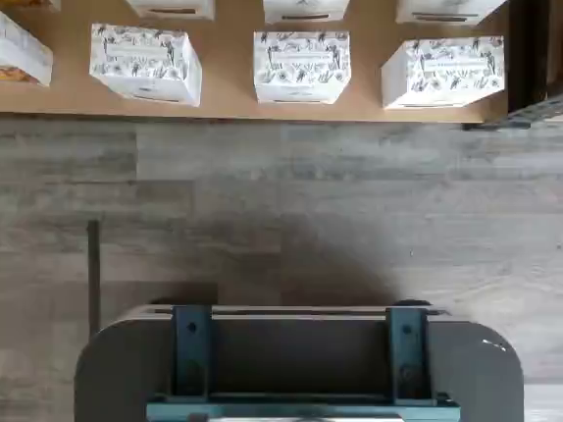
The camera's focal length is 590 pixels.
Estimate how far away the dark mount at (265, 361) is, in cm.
66.6
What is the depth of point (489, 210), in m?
0.99
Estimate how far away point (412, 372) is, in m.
0.65
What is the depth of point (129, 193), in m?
1.01
